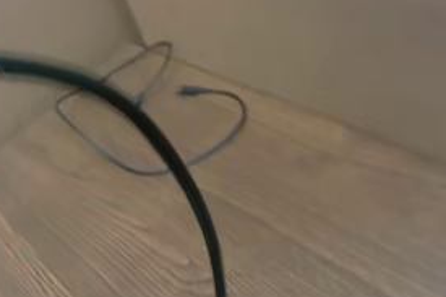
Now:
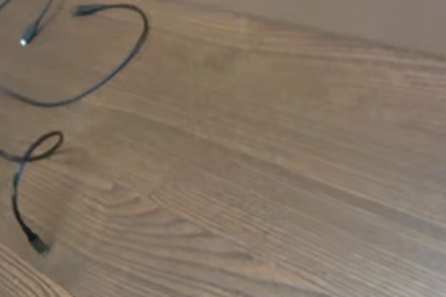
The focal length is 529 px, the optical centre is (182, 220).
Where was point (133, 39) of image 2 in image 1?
[230, 127]
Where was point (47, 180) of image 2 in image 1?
[126, 244]
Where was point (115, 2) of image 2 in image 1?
[219, 89]
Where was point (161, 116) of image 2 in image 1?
[246, 204]
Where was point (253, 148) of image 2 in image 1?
[333, 253]
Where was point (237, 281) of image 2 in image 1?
out of view
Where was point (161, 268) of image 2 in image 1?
out of view
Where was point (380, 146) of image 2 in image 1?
out of view
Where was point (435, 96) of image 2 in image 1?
out of view
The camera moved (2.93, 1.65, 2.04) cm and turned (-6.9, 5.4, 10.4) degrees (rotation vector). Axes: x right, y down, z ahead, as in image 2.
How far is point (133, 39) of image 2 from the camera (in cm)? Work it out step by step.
In image 1: (230, 127)
Lens distortion: small
Without the rotation = (230, 127) rotated by (6.9, -5.4, -10.4) degrees = (157, 57)
Parallax in x = 157 − 133 = 24 px
Pixels from centre = 157 − 182 = -25 px
Depth = (focal length × move right − pixels from centre × move ahead) ÷ parallax = (529 × 2.93 − (-25) × 2.04) ÷ 24 = (1549.97 − (-51)) ÷ 24 = 1600.97 ÷ 24 = 66.7 cm
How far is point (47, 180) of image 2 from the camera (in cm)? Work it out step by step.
In image 1: (126, 244)
Lens distortion: small
Without the rotation = (126, 244) rotated by (6.9, -5.4, -10.4) degrees = (75, 195)
Parallax in x = 75 − 47 = 28 px
Pixels from centre = 75 − 182 = -107 px
Depth = (focal length × move right − pixels from centre × move ahead) ÷ parallax = (529 × 2.93 − (-107) × 2.04) ÷ 28 = (1549.97 − (-218.28)) ÷ 28 = 1768.25 ÷ 28 = 63.2 cm
